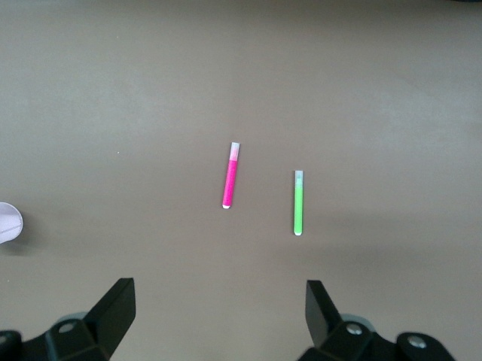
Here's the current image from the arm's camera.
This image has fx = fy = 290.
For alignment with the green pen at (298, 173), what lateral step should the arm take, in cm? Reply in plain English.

Roughly 13 centimetres to the right.

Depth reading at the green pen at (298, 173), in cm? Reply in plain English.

Maybe 58 centimetres.

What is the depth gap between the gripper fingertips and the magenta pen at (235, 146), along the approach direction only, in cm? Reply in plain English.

43 centimetres in the pointing direction.

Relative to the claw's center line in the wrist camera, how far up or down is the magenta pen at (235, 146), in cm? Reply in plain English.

Roughly 8 centimetres up.

